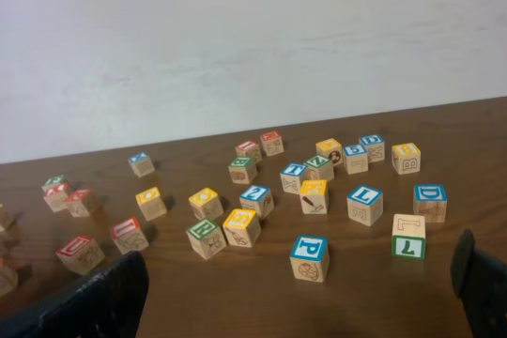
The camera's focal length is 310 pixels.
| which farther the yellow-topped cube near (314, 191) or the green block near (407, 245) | yellow-topped cube |
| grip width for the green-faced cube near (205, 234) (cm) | 3.7 |
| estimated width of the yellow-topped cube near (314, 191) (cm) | 3.2 |
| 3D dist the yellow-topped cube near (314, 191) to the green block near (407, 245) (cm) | 12.3 |
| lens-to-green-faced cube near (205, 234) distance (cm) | 32.9 |
